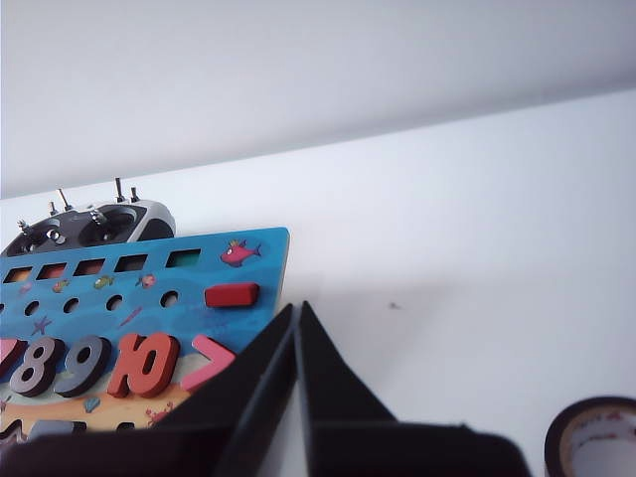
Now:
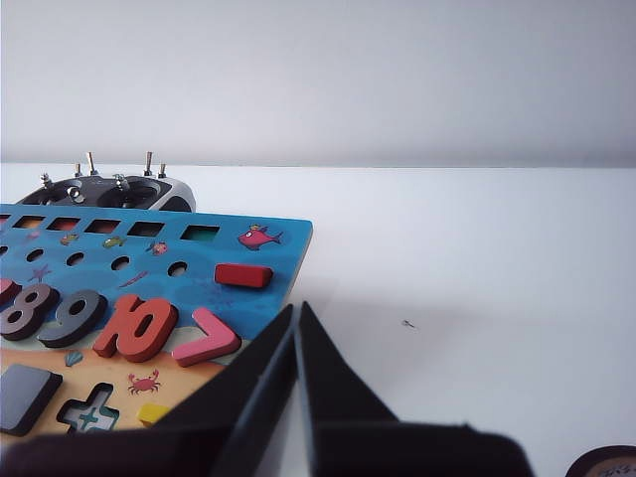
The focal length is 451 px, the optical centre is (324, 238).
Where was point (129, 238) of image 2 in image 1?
[117, 276]
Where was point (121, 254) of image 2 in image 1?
[113, 293]
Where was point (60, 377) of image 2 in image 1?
[83, 424]
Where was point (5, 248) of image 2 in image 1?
[2, 306]
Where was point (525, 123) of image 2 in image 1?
[480, 73]
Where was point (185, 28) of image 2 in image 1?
[124, 38]
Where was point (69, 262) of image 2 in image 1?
[65, 310]
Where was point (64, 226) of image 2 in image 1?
[52, 273]
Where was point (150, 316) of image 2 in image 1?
[153, 352]
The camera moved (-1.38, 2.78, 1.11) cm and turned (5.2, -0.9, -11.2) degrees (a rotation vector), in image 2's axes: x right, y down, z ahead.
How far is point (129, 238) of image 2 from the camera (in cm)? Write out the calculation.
In image 1: (117, 276)
Lens distortion: small
With the camera's turn undone = (117, 276) rotated by (-5.2, 0.9, 11.2) degrees = (117, 276)
Shift in y = 276 - 238 = 38 px
Pixels from centre = 276 - 238 = 38 px
Depth = (focal length * move down - pixels from centre * move ahead) / shift = (451 * 2.78 - 38 * 1.11) / 38 = (1253.78 - 42.18) / 38 = 1211.6 / 38 = 31.9 cm
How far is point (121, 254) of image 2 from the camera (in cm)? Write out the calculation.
In image 1: (113, 293)
Lens distortion: small
With the camera's turn undone = (113, 293) rotated by (-5.2, 0.9, 11.2) degrees = (109, 292)
Shift in y = 292 - 254 = 38 px
Pixels from centre = 292 - 238 = 54 px
Depth = (focal length * move down - pixels from centre * move ahead) / shift = (451 * 2.78 - 54 * 1.11) / 38 = (1253.78 - 59.94) / 38 = 1193.84 / 38 = 31.4 cm
